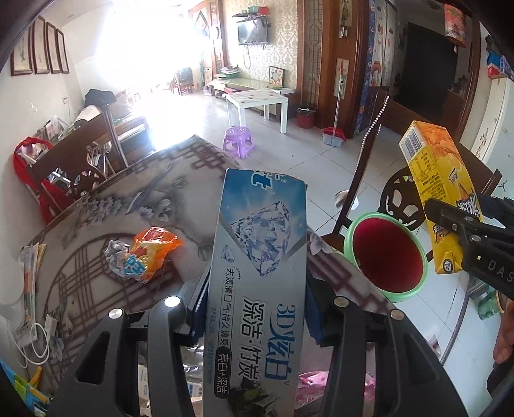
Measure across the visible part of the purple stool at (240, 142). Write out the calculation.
Real size ≈ 29.9 cm
Edges: (223, 140), (254, 144)
Apparent size = √((254 - 223)² + (144 - 140)²) = 31 px
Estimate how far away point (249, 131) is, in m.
1.744
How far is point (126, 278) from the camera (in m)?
0.289
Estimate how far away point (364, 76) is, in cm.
146.8
